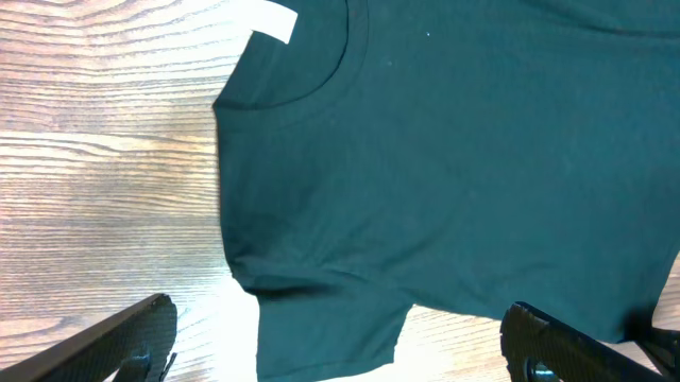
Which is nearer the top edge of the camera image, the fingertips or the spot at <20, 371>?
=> The fingertips.
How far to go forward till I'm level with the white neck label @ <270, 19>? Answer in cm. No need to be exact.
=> 27 centimetres.
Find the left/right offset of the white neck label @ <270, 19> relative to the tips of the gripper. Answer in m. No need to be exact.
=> 0.06 metres to the left.
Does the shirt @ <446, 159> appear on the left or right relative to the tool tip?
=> Right.
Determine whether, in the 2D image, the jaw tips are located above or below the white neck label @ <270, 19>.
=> Below.
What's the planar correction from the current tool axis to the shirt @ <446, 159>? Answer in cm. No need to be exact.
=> 11 centimetres to the right, 6 centimetres down.
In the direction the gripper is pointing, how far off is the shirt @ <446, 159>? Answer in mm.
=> 276 millimetres.
